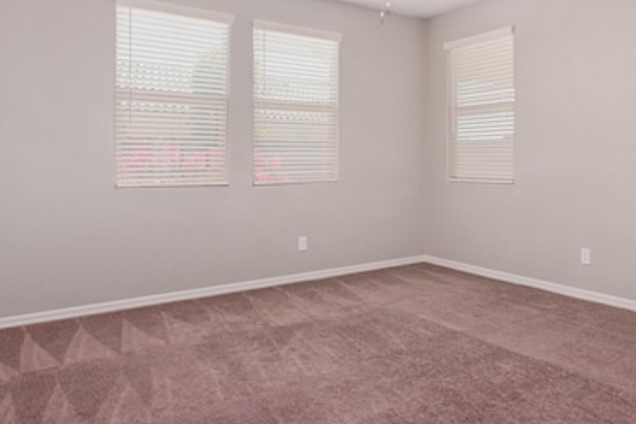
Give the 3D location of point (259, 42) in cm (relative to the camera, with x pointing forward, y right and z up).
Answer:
(473, -51, 153)

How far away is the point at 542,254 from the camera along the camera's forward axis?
450 centimetres

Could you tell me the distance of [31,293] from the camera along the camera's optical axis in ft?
13.1

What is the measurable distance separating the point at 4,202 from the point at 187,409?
220 cm

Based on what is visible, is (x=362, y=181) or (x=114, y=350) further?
(x=362, y=181)

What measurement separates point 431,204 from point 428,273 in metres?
0.84

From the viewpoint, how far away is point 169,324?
12.7 ft

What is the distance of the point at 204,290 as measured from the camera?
15.2 feet

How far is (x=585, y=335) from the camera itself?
332cm

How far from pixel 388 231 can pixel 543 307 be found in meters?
1.97

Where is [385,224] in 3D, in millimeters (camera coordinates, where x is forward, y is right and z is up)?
(5565, 721, -124)

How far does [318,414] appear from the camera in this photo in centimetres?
247

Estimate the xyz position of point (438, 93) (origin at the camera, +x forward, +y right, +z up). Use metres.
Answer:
(5.50, 1.30, 1.27)

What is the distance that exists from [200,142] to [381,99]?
76.5 inches

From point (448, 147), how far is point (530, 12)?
1.59 meters

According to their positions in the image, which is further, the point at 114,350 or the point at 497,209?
the point at 497,209

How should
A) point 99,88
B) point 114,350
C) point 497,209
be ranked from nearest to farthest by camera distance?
1. point 114,350
2. point 99,88
3. point 497,209

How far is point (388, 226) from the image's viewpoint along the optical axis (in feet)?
18.3

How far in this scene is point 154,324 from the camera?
3.88 meters

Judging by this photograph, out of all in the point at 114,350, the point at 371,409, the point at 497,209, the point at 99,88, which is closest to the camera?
the point at 371,409

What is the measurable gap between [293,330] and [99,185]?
181 cm

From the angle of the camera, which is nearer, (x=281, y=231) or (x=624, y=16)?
(x=624, y=16)

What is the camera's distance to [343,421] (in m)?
2.39
